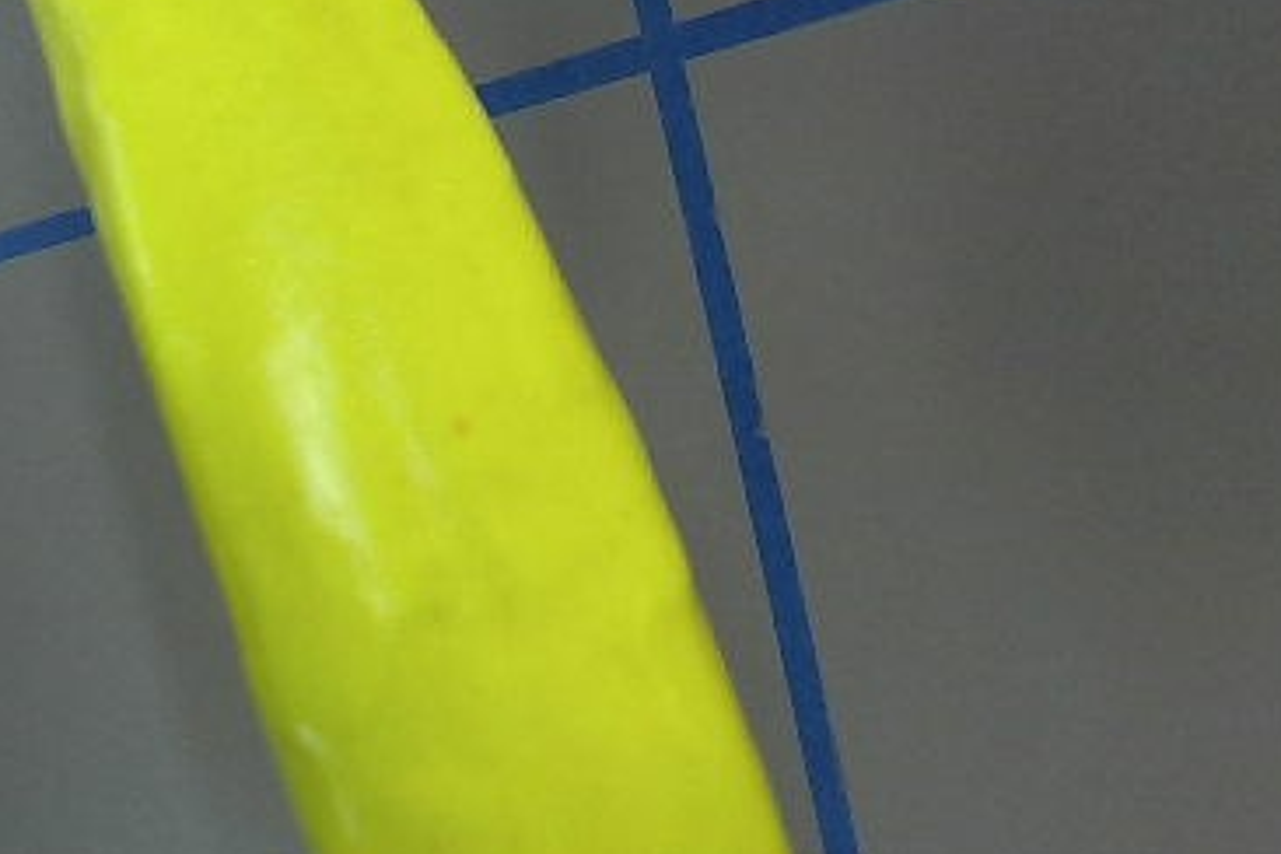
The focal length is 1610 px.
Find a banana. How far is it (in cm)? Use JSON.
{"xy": [477, 649], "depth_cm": 12.3}
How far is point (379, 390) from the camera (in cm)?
12.7
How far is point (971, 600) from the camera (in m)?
0.404
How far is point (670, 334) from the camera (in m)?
0.432
